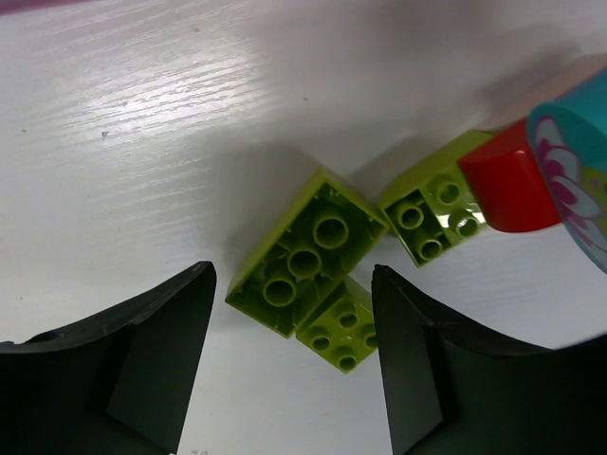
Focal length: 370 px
Looking at the gripper, you'd find the lime green plastic brick at (329, 227) off to the right in this shot.
To align with the gripper, the small lime brick at (338, 331) must be shifted in the image frame to the left.
Vertical direction of the lime green plastic brick at (329, 227) from the small lime brick at (338, 331) in the frame: up
